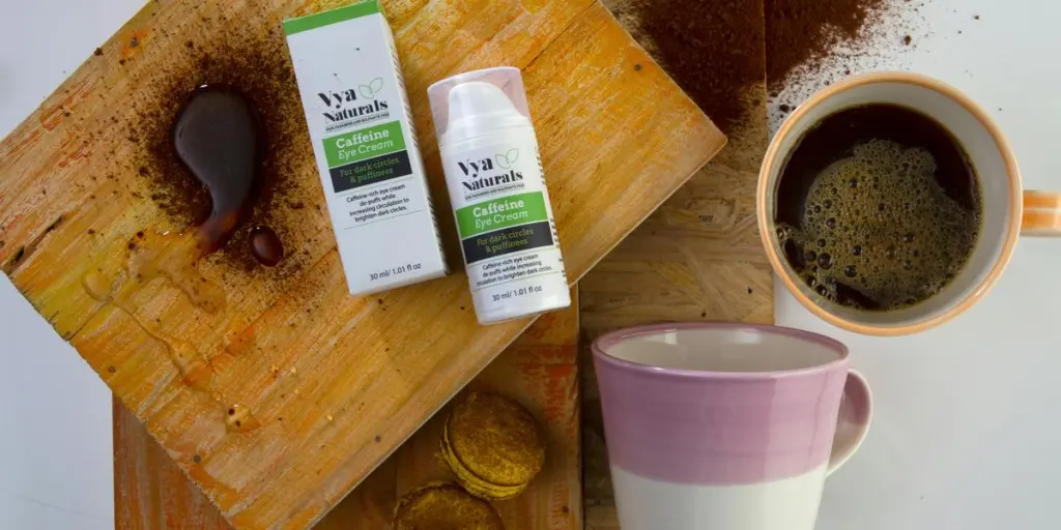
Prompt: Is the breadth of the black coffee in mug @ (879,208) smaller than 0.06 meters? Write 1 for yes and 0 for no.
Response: 0

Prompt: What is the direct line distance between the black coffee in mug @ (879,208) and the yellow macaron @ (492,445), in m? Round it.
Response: ~0.17 meters

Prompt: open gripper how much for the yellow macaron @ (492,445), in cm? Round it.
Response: ~4 centimeters

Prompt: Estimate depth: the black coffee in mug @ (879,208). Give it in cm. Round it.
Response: ~38 centimeters

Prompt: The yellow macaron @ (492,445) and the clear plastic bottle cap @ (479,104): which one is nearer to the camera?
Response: the clear plastic bottle cap

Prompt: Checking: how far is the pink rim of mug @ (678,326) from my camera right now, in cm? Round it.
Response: ~38 centimeters

